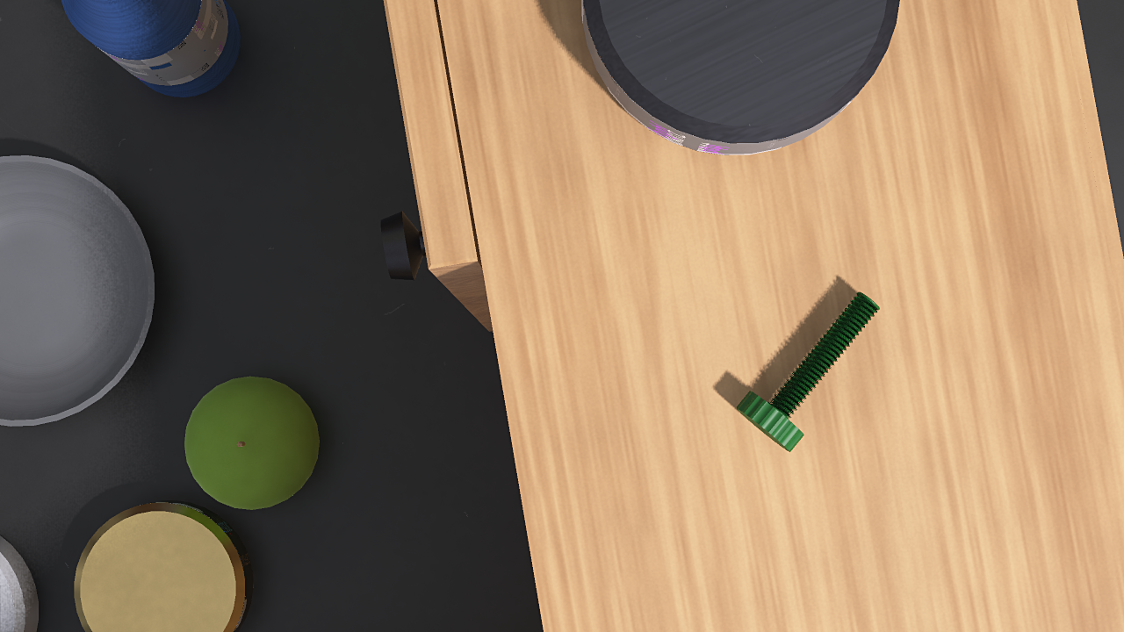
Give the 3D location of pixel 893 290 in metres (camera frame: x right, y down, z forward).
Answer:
(0.093, -0.007, 0.581)

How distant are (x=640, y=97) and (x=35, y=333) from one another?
59.1 centimetres

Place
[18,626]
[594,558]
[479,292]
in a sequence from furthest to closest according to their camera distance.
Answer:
[18,626] → [479,292] → [594,558]

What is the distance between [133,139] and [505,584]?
298 millimetres

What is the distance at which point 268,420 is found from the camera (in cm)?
100.5

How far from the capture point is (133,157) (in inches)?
42.09

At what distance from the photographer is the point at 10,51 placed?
3.516 feet

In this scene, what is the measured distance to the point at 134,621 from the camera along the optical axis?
1.02 m

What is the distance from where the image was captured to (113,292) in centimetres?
105.9

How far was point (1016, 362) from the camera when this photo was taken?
1.904 ft

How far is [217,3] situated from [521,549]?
1.024ft

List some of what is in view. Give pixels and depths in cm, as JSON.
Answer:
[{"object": "bolt", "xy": [807, 376], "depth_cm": 56.8}]

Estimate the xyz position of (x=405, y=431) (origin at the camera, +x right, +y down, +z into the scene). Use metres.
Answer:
(-0.080, 0.059, 1.063)

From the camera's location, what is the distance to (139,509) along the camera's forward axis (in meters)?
1.03

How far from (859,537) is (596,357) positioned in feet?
0.29

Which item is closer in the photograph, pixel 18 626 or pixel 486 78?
pixel 486 78

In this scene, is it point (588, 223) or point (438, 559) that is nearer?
point (588, 223)

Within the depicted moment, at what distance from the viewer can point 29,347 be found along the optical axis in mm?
1061
